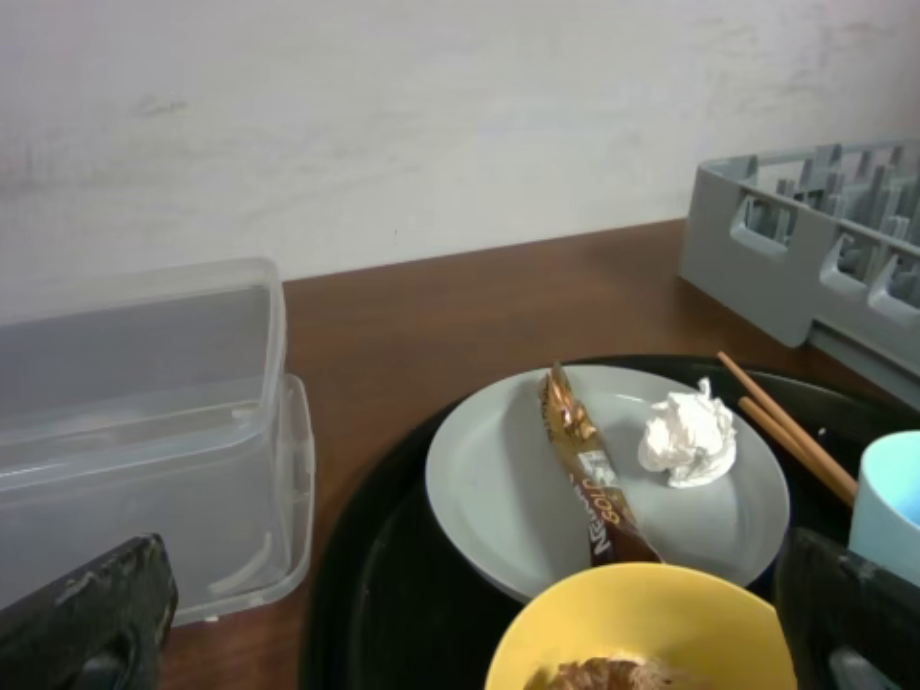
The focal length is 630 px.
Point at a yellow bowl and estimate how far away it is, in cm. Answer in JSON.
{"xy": [666, 614], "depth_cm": 24.1}
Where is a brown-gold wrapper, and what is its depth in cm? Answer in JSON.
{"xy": [620, 545], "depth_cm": 27.5}
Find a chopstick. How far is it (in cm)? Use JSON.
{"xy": [781, 428], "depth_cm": 36.4}
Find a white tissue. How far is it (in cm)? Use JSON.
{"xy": [689, 447], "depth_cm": 32.7}
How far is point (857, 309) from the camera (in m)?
0.407
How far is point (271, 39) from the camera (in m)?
0.507
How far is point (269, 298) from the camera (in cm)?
36.5
